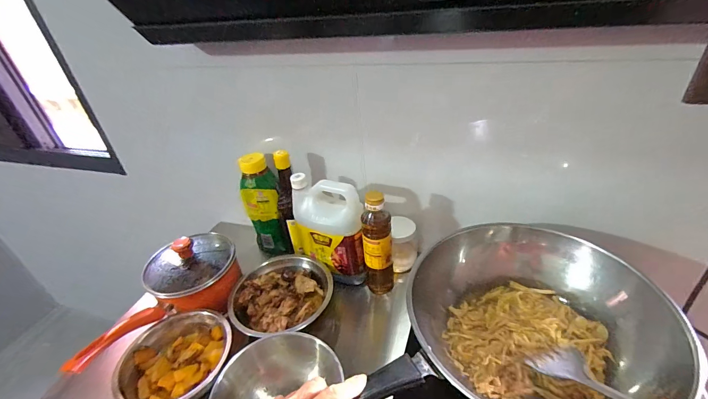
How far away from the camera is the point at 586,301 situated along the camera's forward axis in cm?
50.9

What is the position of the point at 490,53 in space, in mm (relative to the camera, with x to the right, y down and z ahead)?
(266, -282, 659)

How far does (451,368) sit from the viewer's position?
1.494 ft

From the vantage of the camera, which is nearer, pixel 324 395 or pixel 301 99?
pixel 324 395

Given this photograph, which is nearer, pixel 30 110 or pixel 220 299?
pixel 220 299

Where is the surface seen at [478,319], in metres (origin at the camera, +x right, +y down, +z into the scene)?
(0.183, 0.177, 0.500)

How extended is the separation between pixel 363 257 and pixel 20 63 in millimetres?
1243

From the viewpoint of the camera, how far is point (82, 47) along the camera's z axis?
2.828 feet

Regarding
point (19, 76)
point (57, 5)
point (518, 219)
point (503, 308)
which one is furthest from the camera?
point (19, 76)

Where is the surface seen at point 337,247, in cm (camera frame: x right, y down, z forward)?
(-3.2, 9.3, 65.5)

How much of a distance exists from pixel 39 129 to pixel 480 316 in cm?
138.1

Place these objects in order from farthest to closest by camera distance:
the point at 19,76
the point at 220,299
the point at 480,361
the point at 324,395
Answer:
the point at 19,76, the point at 220,299, the point at 480,361, the point at 324,395

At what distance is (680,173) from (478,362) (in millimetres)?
409

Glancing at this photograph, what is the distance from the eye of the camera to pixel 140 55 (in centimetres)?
100.6

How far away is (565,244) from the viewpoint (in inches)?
18.76

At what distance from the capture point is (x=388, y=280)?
0.68 metres

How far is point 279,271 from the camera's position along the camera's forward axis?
69.7cm

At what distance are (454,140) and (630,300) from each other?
41.9 centimetres

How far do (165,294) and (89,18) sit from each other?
774 millimetres

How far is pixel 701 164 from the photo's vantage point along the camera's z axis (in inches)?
18.67

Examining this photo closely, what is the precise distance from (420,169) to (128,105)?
876mm

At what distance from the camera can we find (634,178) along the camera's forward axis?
1.825 ft
